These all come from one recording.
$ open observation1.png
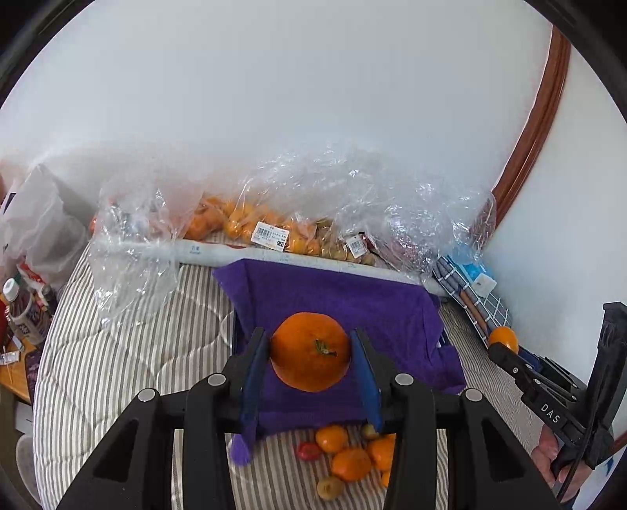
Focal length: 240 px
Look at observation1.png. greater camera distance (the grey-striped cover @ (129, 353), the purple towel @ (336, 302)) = purple towel
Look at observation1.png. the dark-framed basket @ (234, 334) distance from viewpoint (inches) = 10
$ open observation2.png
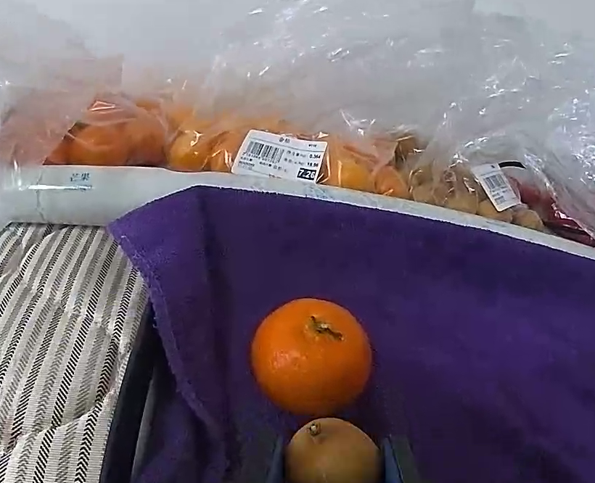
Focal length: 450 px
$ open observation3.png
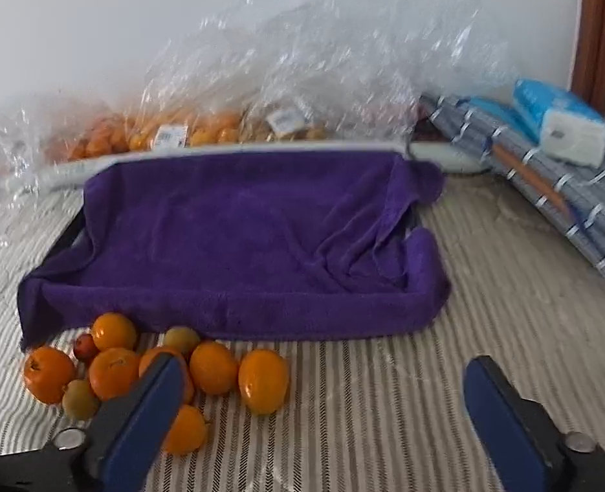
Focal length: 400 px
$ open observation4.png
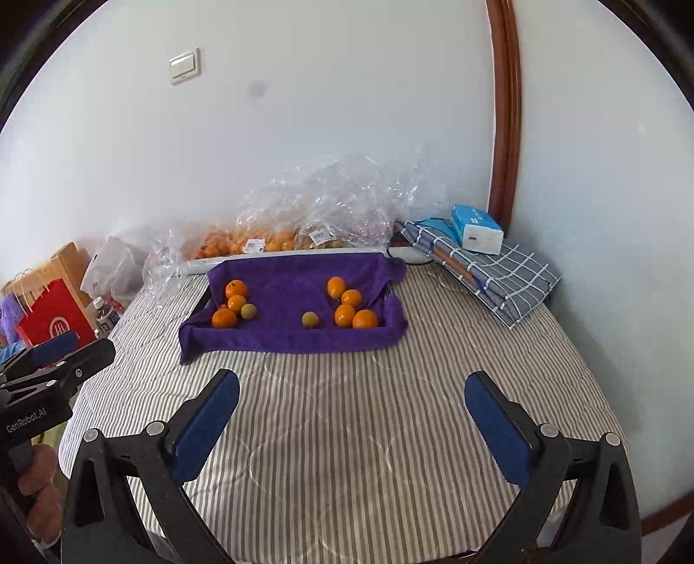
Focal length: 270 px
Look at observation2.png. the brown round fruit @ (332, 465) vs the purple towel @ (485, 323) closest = brown round fruit
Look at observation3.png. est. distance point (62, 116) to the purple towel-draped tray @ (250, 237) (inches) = 13
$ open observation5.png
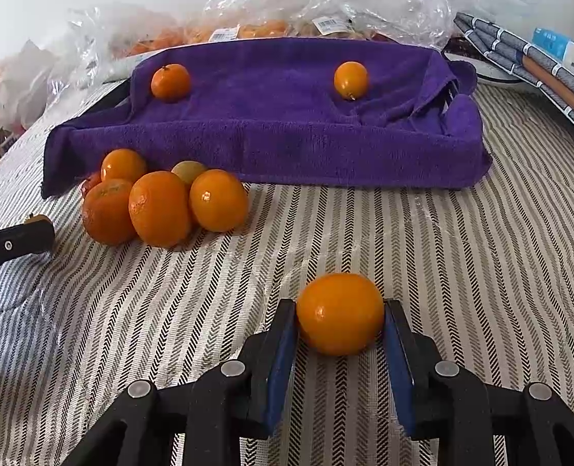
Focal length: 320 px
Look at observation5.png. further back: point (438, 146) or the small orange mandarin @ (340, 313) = point (438, 146)
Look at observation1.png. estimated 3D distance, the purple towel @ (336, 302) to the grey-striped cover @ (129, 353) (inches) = 12
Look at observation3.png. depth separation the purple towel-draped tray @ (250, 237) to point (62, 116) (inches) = 4
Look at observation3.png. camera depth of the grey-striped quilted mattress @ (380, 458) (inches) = 8
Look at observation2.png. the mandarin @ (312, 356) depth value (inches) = 5
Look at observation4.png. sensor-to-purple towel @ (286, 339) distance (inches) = 14
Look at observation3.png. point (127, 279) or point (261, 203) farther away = point (261, 203)
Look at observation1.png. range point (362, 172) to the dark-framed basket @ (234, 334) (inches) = 14
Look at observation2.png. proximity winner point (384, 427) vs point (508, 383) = point (384, 427)
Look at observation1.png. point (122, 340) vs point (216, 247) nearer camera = point (122, 340)
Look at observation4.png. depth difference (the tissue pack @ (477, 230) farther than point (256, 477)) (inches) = 10
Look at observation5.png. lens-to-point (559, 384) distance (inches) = 3
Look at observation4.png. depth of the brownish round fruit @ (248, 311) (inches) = 16
